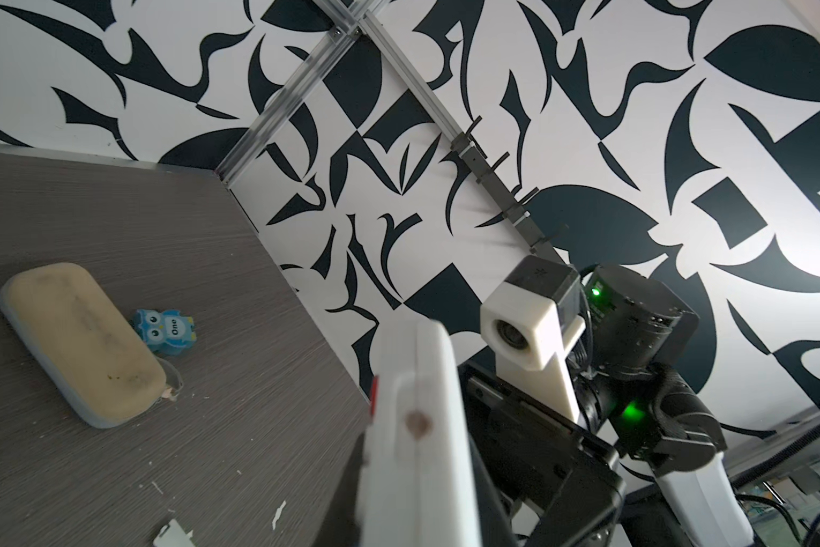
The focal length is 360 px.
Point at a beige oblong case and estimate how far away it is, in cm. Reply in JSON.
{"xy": [63, 316], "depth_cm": 36.5}
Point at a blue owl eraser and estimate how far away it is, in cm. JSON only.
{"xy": [163, 329], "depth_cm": 46.5}
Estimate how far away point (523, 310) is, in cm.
16.7
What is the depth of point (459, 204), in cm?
70.6
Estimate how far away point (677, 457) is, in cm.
25.6
